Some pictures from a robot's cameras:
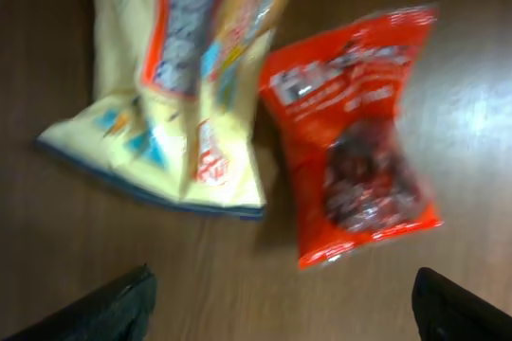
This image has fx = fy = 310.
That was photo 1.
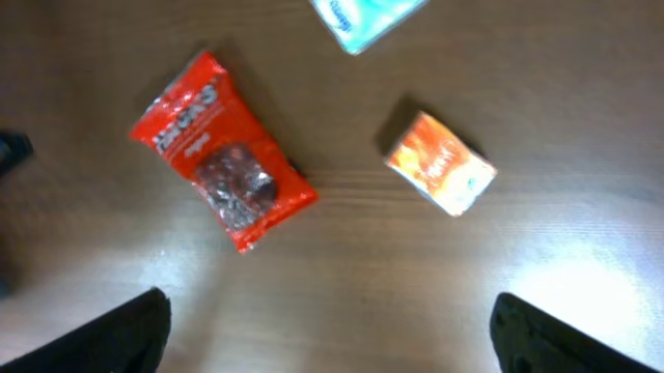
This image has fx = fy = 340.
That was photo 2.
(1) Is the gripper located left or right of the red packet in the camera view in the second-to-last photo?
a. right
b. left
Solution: b.
